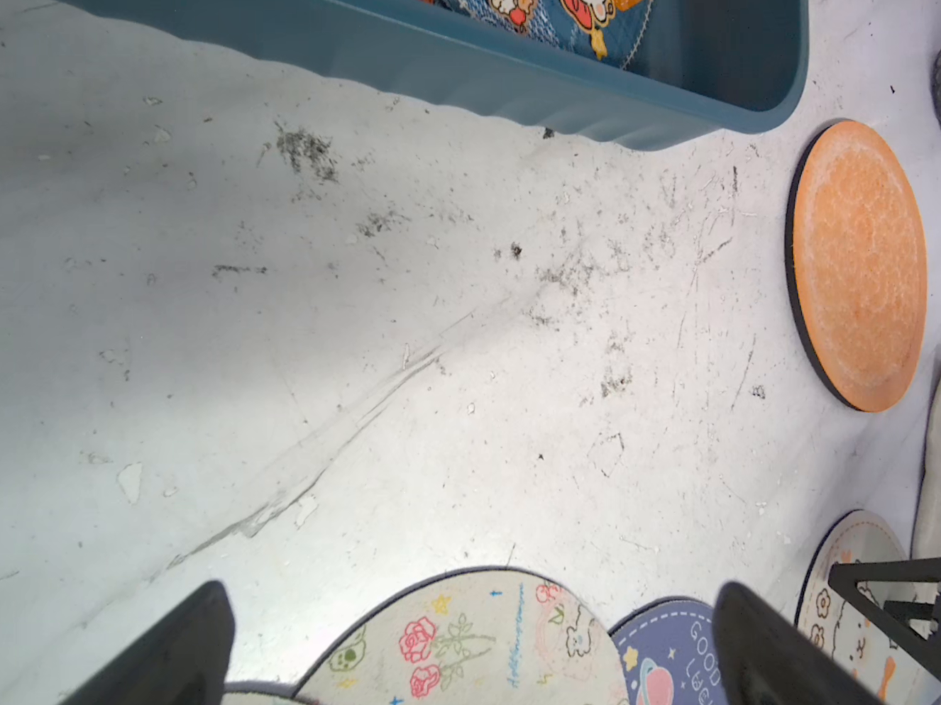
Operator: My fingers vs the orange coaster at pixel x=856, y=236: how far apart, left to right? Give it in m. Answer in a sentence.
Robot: The left/right displacement of the orange coaster at pixel x=856, y=236 relative to the tool tip is 0.293 meters to the right.
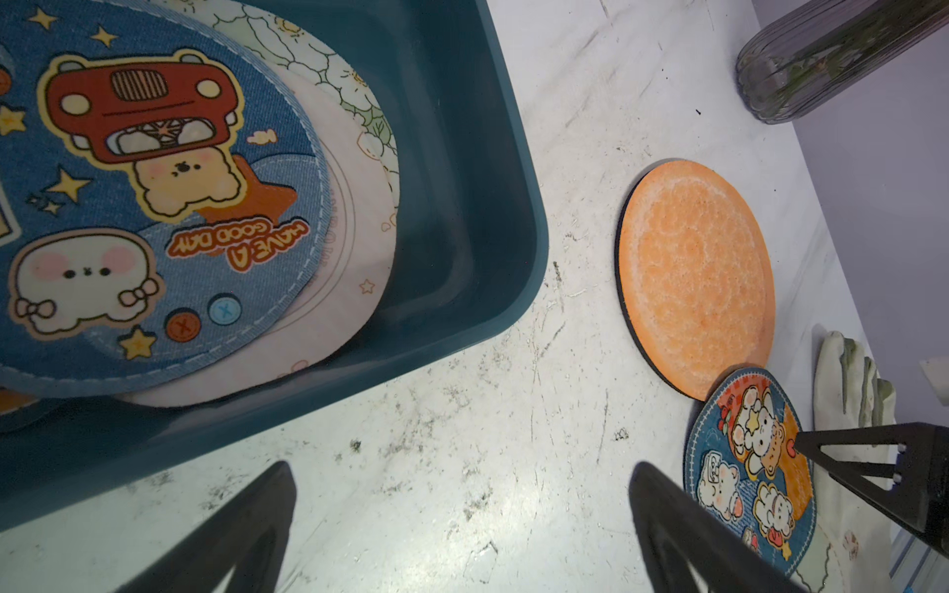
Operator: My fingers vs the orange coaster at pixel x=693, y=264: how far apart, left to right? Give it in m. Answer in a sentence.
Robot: The left/right displacement of the orange coaster at pixel x=693, y=264 relative to the tool tip is 0.211 meters to the right.
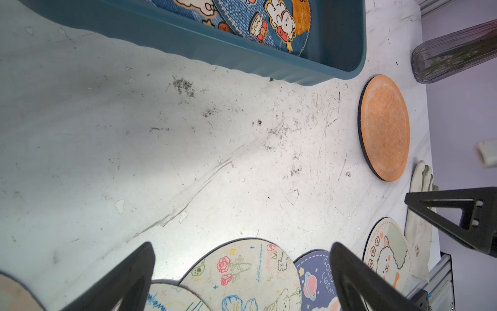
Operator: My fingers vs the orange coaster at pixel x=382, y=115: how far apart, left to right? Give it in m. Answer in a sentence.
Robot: The left/right displacement of the orange coaster at pixel x=382, y=115 relative to the tool tip is 0.289 meters to the right.
